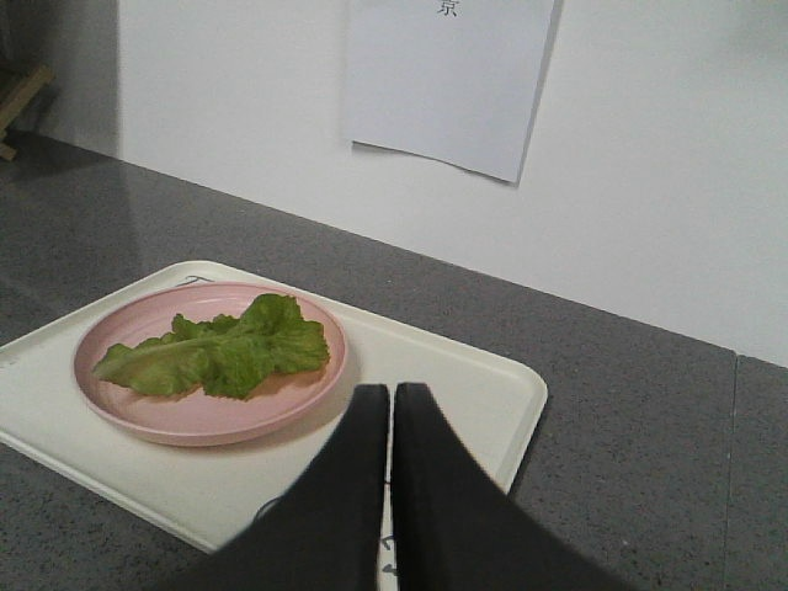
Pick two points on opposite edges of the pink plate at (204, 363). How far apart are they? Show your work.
Actual size ~ 18.9 cm
Endpoints: (74, 363), (344, 363)
Size in pixels = 344 - 74 = 270 px
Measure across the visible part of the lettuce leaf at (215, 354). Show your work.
Actual size ~ 16.5 cm
Endpoints: (108, 380), (322, 330)
Size in pixels = sqrt((322 - 108)**2 + (380 - 330)**2) = 220 px
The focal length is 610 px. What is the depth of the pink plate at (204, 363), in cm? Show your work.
Depth = focal length * actual size / size in pixels = 610 * 18.9 / 270 = 42.7 cm
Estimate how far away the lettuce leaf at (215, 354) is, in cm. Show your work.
Depth = focal length * actual size / size in pixels = 610 * 16.5 / 220 = 45.8 cm
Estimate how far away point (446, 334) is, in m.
0.566
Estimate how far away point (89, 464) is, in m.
0.379
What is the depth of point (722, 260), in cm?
57.3
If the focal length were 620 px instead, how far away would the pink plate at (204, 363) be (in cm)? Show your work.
Depth = focal length * actual size / size in pixels = 620 * 18.9 / 270 = 43.4 cm
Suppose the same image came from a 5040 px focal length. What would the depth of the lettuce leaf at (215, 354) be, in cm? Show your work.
Depth = focal length * actual size / size in pixels = 5040 * 16.5 / 220 = 378.0 cm
